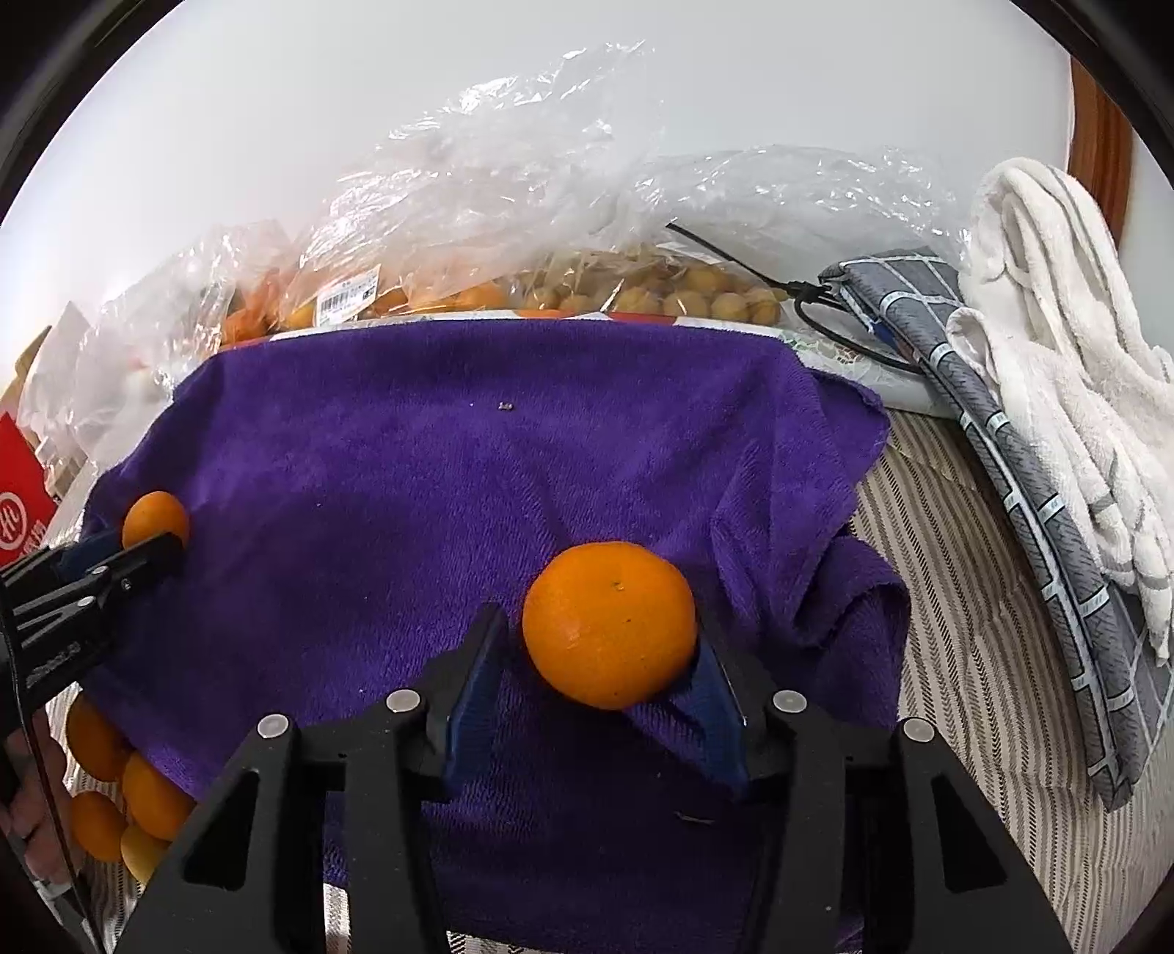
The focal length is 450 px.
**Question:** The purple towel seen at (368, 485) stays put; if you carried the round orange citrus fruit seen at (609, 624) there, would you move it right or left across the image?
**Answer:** Left

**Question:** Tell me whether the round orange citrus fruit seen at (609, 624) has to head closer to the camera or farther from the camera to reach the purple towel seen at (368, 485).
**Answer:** Farther

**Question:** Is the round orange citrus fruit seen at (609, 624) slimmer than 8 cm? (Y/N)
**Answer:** Y

